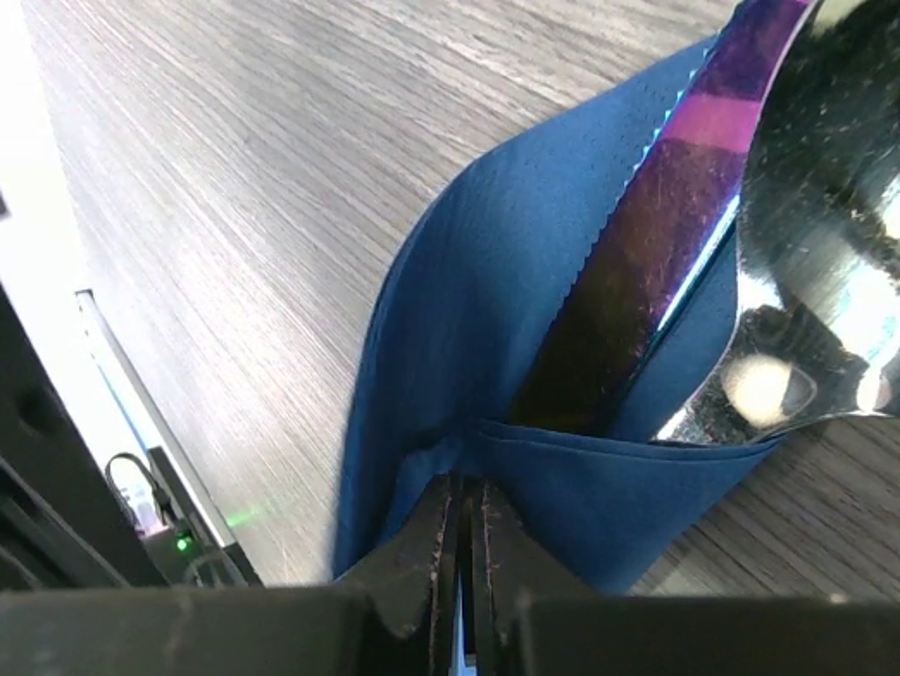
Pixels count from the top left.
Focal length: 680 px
If the iridescent purple-gold handle slid sideways at a constant speed, which way, right or left, would get it out of the photo sooner? Answer: Right.
Suppose a sheet of paper hides the photo's right half. Would most of the iridescent purple-gold handle be hidden? Answer: Yes.
